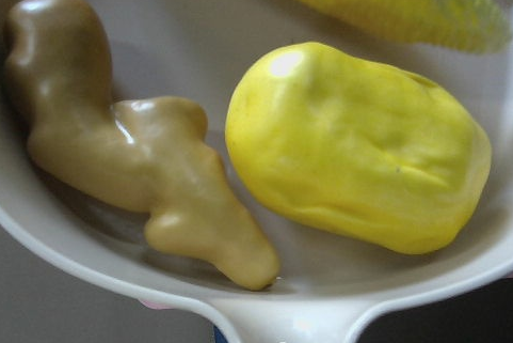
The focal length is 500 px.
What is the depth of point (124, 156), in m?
0.165
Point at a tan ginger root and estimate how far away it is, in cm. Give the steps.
Pixel: (124, 145)
Edge pixels: (9, 35), (275, 278)
Size in pixels = sqrt((275 - 9)^2 + (278 - 35)^2) = 360 px
Actual size ≈ 12.4 cm
Distance = focal length * actual size / size in pixels = 500 * 12.4 / 360 = 17.2 cm
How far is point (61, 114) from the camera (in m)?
0.165
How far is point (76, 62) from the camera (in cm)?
16.9
